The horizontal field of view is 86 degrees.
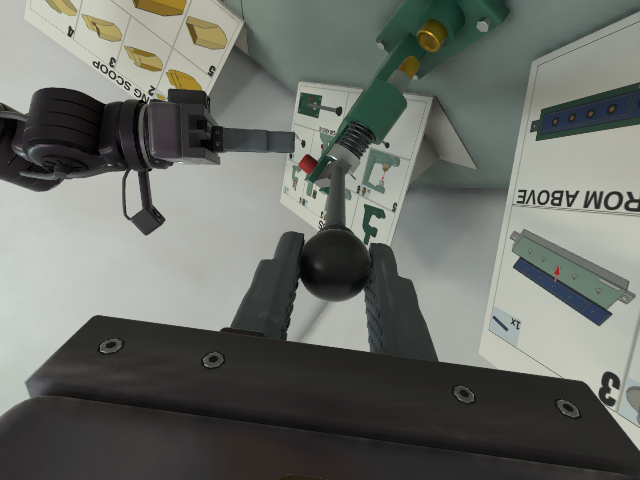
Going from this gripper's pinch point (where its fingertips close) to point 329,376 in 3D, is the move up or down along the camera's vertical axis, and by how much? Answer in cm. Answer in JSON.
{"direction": "down", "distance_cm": 2.0}

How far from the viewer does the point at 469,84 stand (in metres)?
0.430

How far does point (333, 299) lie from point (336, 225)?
3.8 cm

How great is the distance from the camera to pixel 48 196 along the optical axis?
2.917 feet

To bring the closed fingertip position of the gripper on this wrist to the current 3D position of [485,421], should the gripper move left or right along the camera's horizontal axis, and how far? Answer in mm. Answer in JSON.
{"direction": "right", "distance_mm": 24}

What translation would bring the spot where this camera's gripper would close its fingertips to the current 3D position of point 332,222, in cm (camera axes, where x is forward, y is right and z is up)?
(2.6, 0.0, 1.7)

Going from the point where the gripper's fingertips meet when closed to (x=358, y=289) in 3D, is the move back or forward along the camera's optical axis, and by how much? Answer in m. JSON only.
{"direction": "back", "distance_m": 0.022}

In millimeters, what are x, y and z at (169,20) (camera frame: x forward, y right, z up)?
(727, -320, 466)

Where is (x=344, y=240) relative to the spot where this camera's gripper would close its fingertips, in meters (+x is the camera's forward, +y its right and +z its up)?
(-0.024, 0.003, 0.007)

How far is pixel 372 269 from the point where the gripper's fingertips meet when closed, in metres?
0.027

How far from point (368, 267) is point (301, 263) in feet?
0.092

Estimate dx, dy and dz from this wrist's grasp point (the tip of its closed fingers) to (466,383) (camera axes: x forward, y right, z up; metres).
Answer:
(-0.093, 0.023, -0.022)

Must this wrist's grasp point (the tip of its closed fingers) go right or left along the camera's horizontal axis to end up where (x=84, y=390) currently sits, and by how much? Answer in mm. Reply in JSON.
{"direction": "left", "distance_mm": 48}

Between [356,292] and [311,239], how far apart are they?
1.14 inches

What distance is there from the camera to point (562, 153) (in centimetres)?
28.7

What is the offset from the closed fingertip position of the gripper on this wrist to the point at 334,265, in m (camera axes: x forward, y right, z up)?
(-0.029, -0.001, -0.002)

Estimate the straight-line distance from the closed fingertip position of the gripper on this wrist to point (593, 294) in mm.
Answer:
215

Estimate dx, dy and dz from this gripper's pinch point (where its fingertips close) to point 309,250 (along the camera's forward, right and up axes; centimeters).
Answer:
(-2.3, -1.1, 0.3)

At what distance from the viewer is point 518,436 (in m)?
0.061

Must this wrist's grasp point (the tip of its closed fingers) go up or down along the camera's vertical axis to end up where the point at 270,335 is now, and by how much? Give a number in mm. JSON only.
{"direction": "down", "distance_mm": 19}
